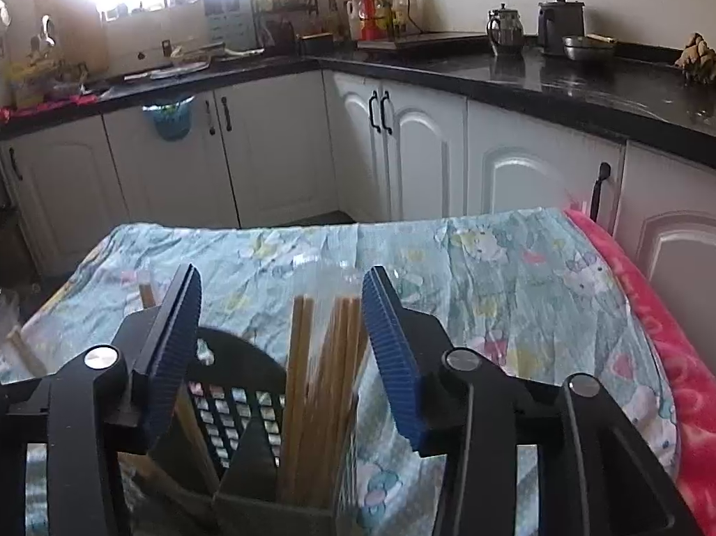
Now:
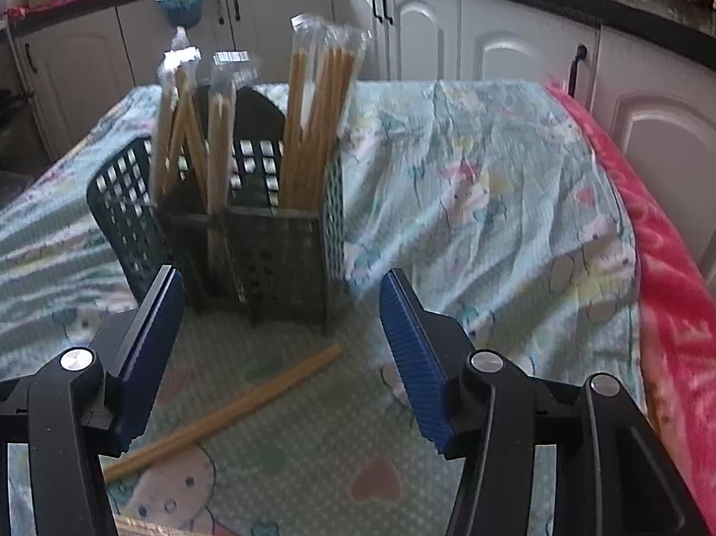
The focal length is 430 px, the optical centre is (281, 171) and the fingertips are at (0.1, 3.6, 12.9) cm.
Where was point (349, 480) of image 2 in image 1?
out of view
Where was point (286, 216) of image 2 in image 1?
[292, 511]
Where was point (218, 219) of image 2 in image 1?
[212, 506]
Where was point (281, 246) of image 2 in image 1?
[286, 525]
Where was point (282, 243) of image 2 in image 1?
[287, 524]
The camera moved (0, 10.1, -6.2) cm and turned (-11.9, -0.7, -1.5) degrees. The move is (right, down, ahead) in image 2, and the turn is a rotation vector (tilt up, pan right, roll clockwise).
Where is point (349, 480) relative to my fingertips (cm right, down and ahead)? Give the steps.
In image 1: out of view, so can't triangulate
Depth: about 19.3 cm
Right of the camera: about 3.8 cm
Down from the camera: about 17.4 cm
From the fingertips = (right, down, depth) - fingertips = (3.8, 17.4, 19.3) - (0.1, 3.6, 12.9) = (3.7, 13.8, 6.4) cm
Would closing now pinch that exact spot? no
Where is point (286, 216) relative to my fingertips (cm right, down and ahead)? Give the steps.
In image 1: (292, 511)
Lens distortion: too large to triangulate
Depth: about 24.9 cm
Right of the camera = (x - centre x) * depth / focal length = (286 - 281) * 24.9 / 430 = 0.3 cm
Down from the camera = (y - centre y) * depth / focal length = (216 - 171) * 24.9 / 430 = 2.6 cm
From the fingertips = (right, down, depth) - fingertips = (0.3, 2.6, 24.9) - (0.1, 3.6, 12.9) = (0.2, -1.0, 12.0) cm
Would closing now pinch that exact spot? no
